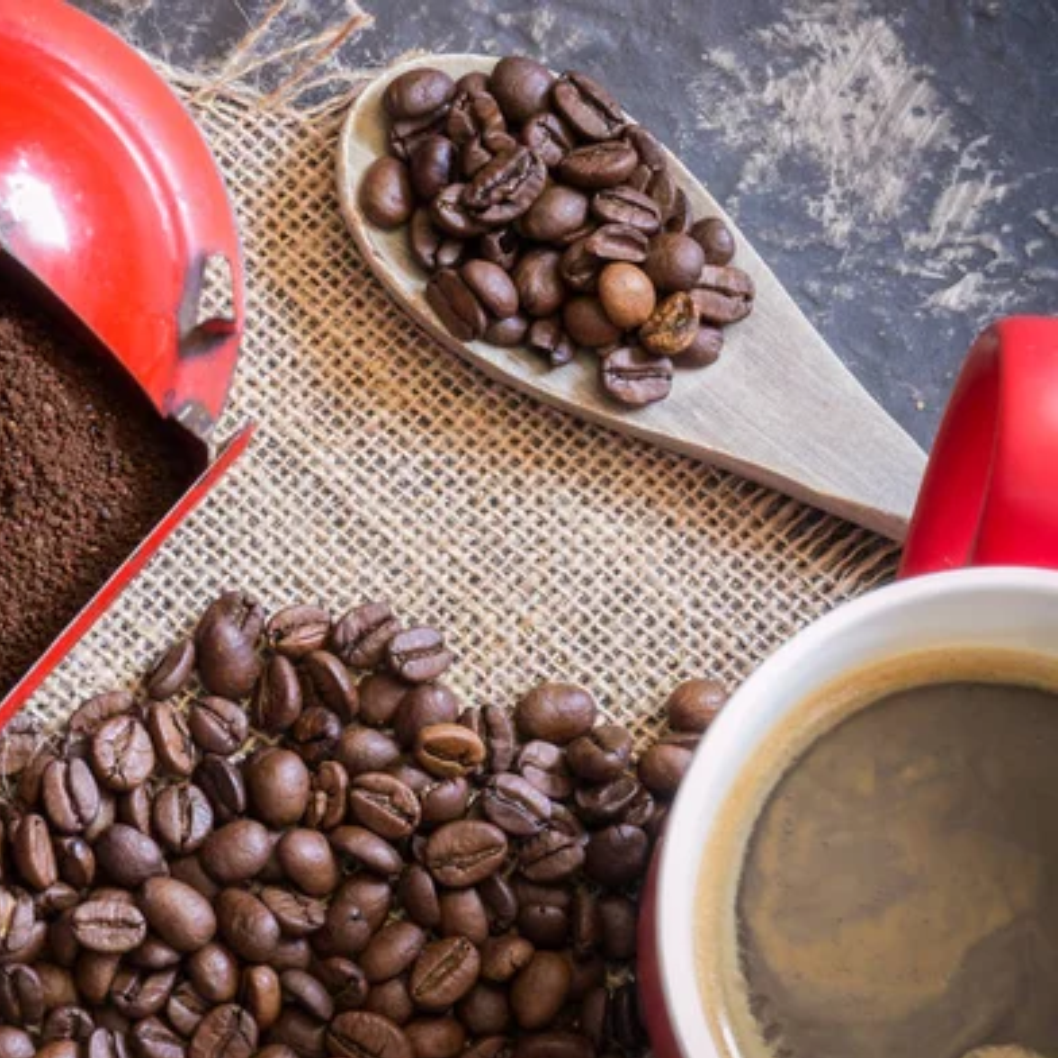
how long the pile of coffee beans @ (554,225) is in millimeters? A rough figure will do. Answer in JSON.
=> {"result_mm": 61}
what is distance of the wooden spoon to the camera
In millimeters, please. A rough figure will do. Answer in JSON.
=> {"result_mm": 401}
Would the pile of coffee beans @ (554,225) go between two walls 23 mm apart? Answer in JSON.
=> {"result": false}
If I drew a straight line from the pile of coffee beans @ (554,225) to the wooden spoon @ (711,406), how long would it be in millimeters? A rough figure will do. Answer in JSON.
=> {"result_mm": 36}
